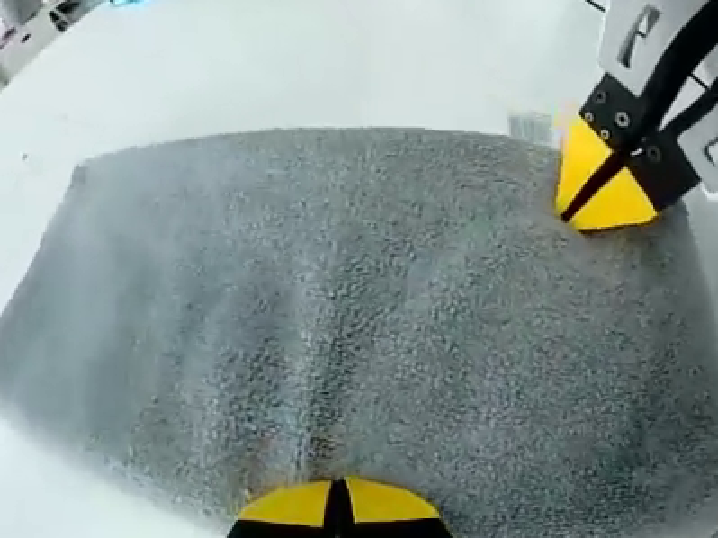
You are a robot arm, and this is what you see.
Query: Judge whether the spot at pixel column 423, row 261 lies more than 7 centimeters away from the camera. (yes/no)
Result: Yes
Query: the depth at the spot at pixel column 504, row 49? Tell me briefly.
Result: Estimated at 22.9 centimeters.
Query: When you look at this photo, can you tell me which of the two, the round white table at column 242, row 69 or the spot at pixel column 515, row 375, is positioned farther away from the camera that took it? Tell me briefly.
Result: The round white table at column 242, row 69 is the farther one.
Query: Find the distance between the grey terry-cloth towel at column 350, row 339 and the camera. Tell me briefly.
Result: It's roughly 12.9 centimeters from the lens.
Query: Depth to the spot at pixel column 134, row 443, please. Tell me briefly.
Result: Estimated at 12.0 centimeters.
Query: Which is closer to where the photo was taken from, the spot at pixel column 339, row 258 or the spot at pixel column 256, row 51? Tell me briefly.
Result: The nearer one is the spot at pixel column 339, row 258.
